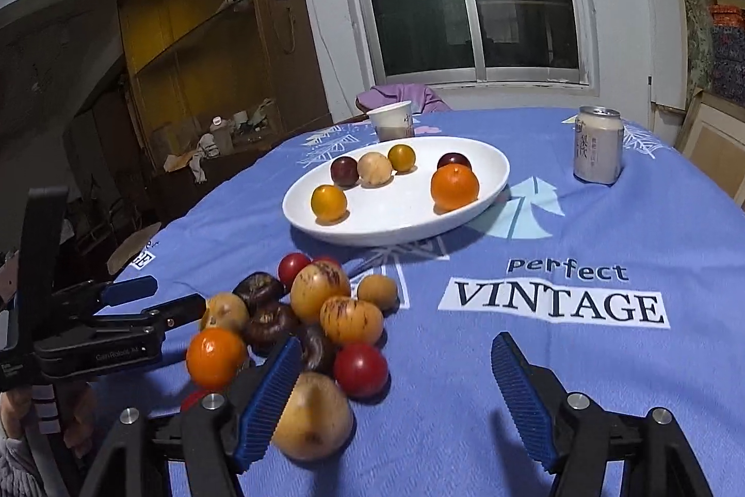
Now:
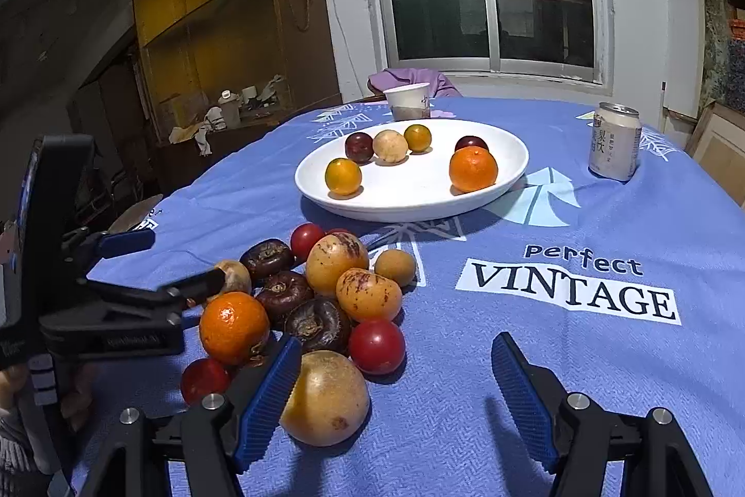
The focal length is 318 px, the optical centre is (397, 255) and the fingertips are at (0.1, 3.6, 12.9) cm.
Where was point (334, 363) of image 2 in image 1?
[320, 384]
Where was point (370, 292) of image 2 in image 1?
[350, 318]
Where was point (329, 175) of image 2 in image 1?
[315, 202]
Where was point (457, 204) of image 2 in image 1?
[440, 223]
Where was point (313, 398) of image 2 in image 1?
[301, 417]
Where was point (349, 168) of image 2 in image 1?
[334, 194]
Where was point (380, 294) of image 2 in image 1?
[360, 319]
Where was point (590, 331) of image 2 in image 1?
[574, 343]
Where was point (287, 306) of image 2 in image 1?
[275, 335]
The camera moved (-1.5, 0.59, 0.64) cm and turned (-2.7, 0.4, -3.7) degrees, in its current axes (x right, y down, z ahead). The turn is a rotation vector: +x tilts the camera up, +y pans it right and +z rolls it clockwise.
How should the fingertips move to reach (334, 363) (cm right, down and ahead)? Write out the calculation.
In image 1: (320, 384)
Lens distortion: too large to triangulate
Estimated depth ≈ 13.3 cm
Right of the camera ≈ -2.8 cm
Down from the camera ≈ 4.8 cm
Offset = (right, down, depth) - fingertips = (-2.8, 4.8, 13.3) - (0.1, 3.6, 12.9) = (-2.9, 1.2, 0.4) cm
Between the fingers? maybe
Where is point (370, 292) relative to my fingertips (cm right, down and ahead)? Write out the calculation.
In image 1: (350, 318)
Lens distortion: small
Corrected for the turn = (350, 318) rotated by (2.7, -0.4, 3.7) degrees = (345, 299)
Shift in x = 345 - 370 = -25 px
Pixels from centre = 345 - 397 = -52 px
Depth = (focal length · move right - pixels from centre · move ahead) / shift = (318 · (-1.5) - (-52) · 0.64) / (-25) = (-477 - (-33.28)) / (-25) = -443.72 / (-25) = 17.7 cm
Right of the camera = (x - centre x) · depth / focal length = (370 - 397) · 17.7 / 318 = -1.5 cm
Down from the camera = (y - centre y) · depth / focal length = (292 - 255) · 17.7 / 318 = 2.1 cm
Offset = (right, down, depth) - fingertips = (-1.5, 2.1, 17.7) - (0.1, 3.6, 12.9) = (-1.6, -1.5, 4.8) cm
Between the fingers? no
